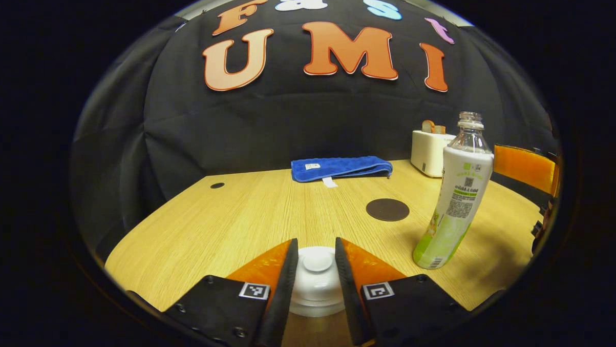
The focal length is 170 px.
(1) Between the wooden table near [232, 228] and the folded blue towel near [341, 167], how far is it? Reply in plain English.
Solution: Around 40.6cm, point to point.
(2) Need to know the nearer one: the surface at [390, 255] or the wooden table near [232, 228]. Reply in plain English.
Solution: Closer: the surface at [390, 255]
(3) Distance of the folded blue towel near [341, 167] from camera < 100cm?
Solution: yes
